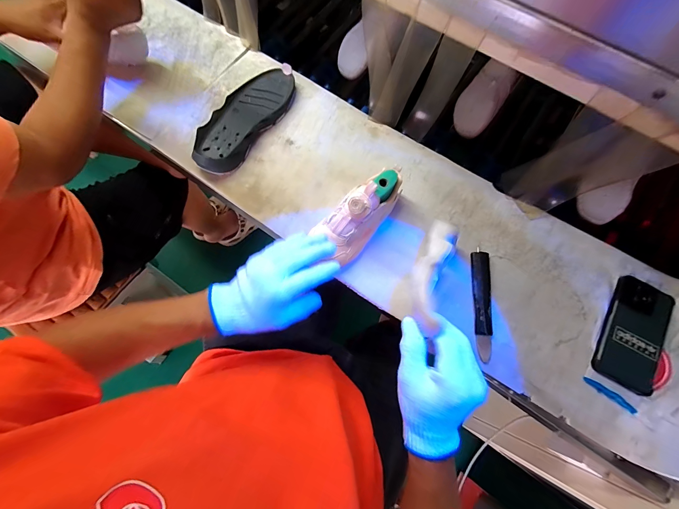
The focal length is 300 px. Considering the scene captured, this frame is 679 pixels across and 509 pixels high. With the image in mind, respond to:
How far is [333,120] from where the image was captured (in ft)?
1.897

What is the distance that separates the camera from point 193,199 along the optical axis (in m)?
1.036

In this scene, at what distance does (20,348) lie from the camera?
30.3 cm

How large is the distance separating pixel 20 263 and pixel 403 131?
76.5 cm

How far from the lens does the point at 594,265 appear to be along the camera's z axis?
49.2cm

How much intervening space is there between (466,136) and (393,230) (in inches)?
11.35

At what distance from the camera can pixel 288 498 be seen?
0.879 feet

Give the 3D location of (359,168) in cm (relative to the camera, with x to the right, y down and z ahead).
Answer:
(3.6, -15.9, 55.4)

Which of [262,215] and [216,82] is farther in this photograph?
[216,82]

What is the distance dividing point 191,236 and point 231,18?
857 mm

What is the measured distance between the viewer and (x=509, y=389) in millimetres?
443

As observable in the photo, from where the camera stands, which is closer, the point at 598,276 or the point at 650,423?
the point at 650,423

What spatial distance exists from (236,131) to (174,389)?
0.427 meters

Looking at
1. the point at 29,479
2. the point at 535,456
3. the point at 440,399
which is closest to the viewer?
the point at 29,479

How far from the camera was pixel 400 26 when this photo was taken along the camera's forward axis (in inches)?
16.41

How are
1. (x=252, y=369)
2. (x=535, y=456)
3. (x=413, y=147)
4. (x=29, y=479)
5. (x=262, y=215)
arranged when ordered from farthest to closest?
(x=535, y=456)
(x=413, y=147)
(x=262, y=215)
(x=252, y=369)
(x=29, y=479)

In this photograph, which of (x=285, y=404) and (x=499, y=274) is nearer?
(x=285, y=404)

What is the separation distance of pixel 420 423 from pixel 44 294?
0.724 meters

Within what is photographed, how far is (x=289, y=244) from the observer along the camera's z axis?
42.2 cm

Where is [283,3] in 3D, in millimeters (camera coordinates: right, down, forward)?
(-141, -626, 744)

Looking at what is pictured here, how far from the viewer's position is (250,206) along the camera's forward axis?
51.3 cm

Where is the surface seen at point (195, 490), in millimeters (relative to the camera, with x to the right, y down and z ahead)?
(-116, 189, 239)

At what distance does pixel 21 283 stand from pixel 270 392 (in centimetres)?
51.7
